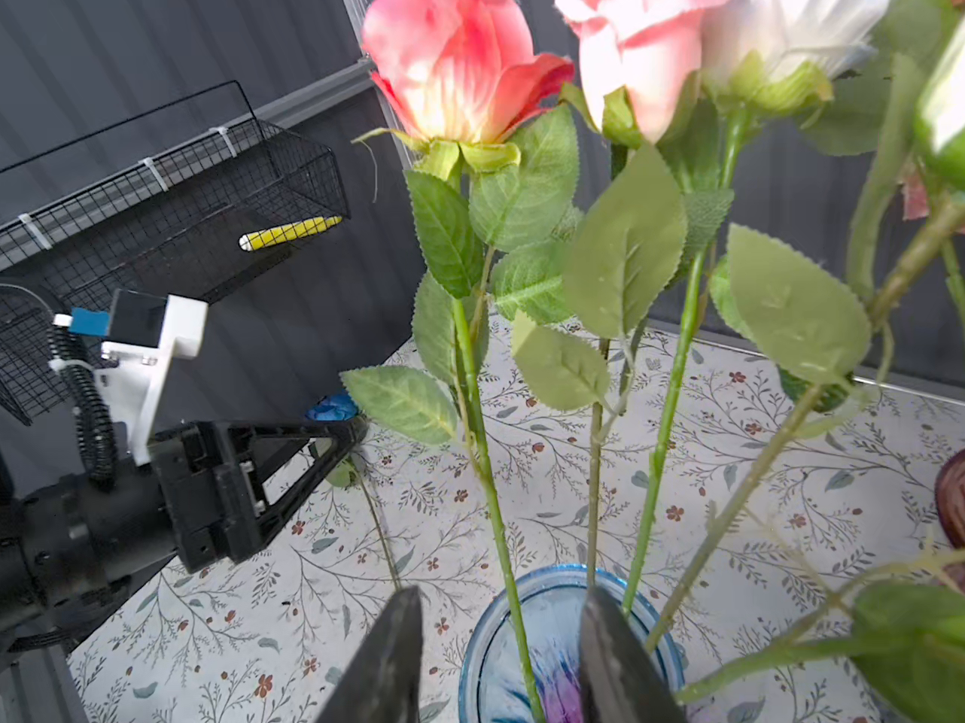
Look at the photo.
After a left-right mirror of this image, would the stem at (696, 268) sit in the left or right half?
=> Left
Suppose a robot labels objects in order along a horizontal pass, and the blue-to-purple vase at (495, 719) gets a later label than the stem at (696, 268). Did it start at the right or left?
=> Right
